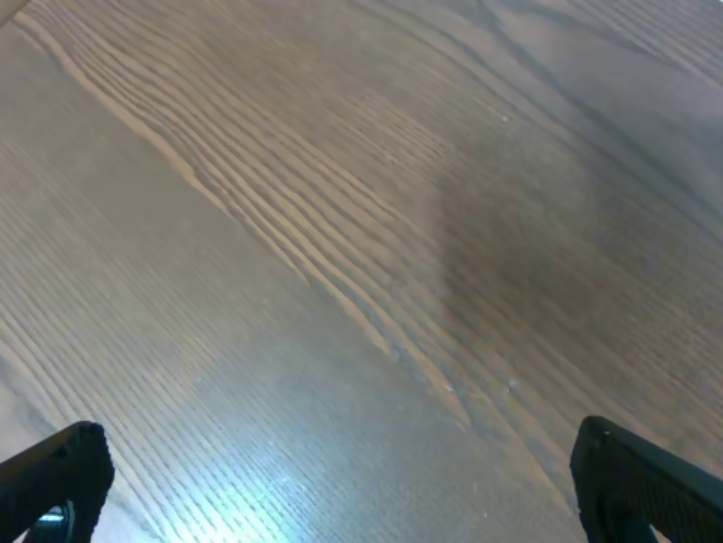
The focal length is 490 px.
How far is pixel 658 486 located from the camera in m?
0.071

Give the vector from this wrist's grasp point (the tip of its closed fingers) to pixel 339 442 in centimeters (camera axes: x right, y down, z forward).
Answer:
(-0.7, 7.3, 21.1)

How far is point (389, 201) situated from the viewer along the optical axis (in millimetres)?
346

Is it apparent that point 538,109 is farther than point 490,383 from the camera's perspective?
Yes

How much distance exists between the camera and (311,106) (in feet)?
1.209

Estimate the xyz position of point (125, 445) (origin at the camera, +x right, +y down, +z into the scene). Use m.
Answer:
(-0.156, 0.115, 0.310)

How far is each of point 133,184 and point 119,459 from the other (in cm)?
19.6

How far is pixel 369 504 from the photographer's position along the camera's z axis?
29.6 cm

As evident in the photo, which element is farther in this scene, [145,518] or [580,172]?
[580,172]

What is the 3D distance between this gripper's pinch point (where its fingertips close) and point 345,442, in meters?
0.223

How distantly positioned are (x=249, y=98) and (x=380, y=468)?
282mm

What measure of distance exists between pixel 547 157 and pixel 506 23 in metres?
0.115

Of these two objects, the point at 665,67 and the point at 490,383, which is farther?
the point at 665,67

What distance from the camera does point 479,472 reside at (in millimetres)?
298

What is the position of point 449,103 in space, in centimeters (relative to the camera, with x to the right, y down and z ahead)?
(6.4, -12.3, 36.3)

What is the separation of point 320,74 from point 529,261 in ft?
0.683

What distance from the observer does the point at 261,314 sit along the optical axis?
1.080 feet

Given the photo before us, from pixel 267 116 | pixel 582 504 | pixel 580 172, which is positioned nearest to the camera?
pixel 582 504

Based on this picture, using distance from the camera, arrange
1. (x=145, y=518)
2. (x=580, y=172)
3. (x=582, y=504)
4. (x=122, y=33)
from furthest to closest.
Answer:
1. (x=122, y=33)
2. (x=580, y=172)
3. (x=145, y=518)
4. (x=582, y=504)

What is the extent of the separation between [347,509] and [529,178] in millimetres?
247

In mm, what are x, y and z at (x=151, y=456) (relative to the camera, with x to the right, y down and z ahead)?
(-137, 120, 308)

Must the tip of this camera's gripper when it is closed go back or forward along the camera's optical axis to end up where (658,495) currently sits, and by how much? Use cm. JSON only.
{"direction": "back", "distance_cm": 2.4}

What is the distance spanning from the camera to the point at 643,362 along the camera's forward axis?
310 mm

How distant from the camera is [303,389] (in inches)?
12.41

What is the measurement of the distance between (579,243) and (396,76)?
178 millimetres

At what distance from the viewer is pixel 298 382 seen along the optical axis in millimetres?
316

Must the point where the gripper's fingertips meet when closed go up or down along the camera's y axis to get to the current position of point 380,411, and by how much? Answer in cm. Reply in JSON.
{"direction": "down", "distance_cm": 5.4}
